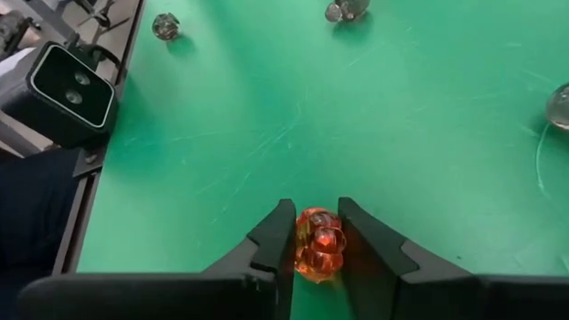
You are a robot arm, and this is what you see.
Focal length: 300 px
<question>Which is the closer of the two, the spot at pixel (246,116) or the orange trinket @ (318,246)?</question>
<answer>the orange trinket @ (318,246)</answer>
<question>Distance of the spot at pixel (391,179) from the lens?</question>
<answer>11.3 centimetres</answer>
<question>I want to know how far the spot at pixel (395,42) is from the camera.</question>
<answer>14.7 centimetres</answer>
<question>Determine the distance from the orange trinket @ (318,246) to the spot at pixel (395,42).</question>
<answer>11.2 centimetres</answer>
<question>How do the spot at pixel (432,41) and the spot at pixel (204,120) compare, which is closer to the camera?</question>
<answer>the spot at pixel (432,41)</answer>
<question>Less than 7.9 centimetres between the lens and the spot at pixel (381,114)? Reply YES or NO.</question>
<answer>NO</answer>
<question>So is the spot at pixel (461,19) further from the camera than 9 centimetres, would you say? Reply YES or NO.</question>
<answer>YES</answer>
